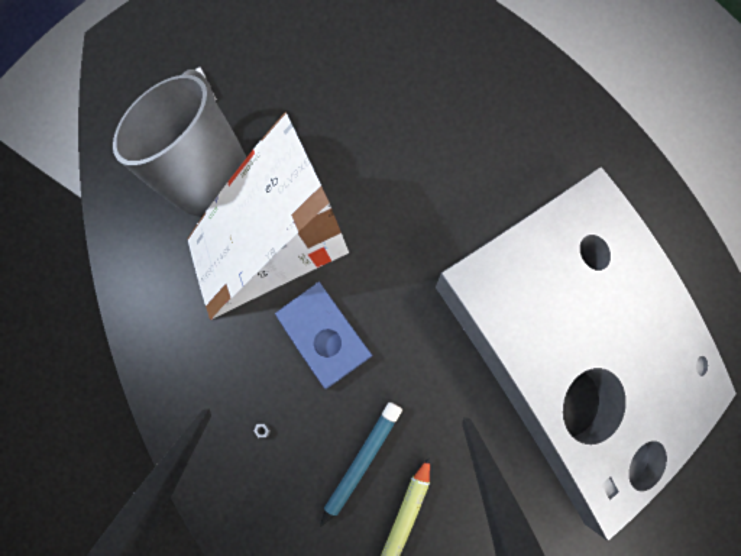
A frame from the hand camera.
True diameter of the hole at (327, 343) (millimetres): 19
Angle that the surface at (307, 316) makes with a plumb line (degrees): 90
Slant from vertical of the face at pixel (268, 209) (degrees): 57
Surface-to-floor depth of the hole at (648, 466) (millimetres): 23
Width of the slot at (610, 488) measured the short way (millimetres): 9
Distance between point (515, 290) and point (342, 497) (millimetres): 172
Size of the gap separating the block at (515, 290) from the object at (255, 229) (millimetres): 66
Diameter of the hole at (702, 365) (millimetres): 15
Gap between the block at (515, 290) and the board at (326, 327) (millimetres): 61
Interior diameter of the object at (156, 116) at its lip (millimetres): 75
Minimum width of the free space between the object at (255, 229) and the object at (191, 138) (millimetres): 9
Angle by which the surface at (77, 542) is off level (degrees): 90
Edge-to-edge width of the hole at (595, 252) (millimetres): 26
